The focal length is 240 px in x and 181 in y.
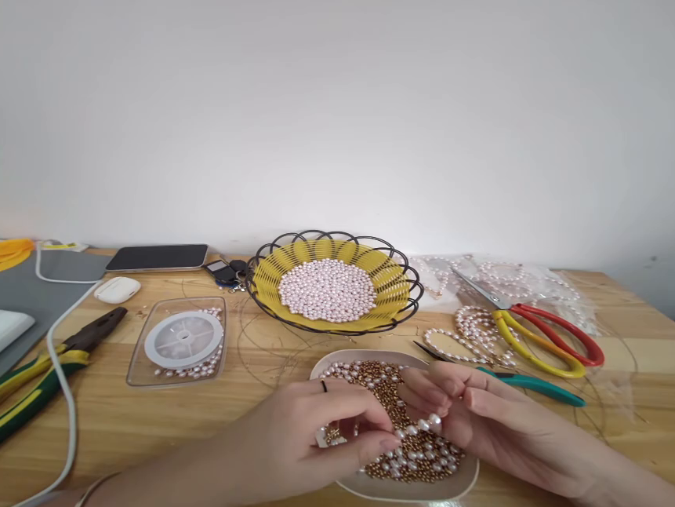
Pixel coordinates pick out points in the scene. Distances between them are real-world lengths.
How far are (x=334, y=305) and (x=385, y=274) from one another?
100 mm

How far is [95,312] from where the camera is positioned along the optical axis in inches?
10.11

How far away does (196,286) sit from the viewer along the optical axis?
1.063 feet

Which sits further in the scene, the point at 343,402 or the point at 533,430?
the point at 533,430

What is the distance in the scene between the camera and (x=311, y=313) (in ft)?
0.959

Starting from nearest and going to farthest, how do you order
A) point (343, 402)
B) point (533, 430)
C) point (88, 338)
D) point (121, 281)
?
point (343, 402) → point (533, 430) → point (88, 338) → point (121, 281)

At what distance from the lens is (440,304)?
369 mm

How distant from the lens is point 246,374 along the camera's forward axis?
0.234 m

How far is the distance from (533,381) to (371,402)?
20.8 cm

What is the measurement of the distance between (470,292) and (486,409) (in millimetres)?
248

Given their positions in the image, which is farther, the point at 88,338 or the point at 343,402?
the point at 88,338

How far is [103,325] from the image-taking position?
23.1 centimetres

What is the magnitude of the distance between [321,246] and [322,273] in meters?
0.059

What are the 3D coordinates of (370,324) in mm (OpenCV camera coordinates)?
(33, 100, 265)

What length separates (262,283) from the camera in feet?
0.967

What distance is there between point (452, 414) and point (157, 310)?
1.053 feet

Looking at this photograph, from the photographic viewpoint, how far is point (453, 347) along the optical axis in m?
0.310

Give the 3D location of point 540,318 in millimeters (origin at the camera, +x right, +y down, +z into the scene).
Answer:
(258, 114, 370)

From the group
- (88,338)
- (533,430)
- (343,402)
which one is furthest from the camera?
(88,338)

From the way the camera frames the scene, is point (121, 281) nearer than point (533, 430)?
No

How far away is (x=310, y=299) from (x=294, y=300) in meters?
0.021

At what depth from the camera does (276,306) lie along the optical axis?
0.280m

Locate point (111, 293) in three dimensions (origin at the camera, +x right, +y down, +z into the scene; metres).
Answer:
(-0.294, 0.069, 0.266)
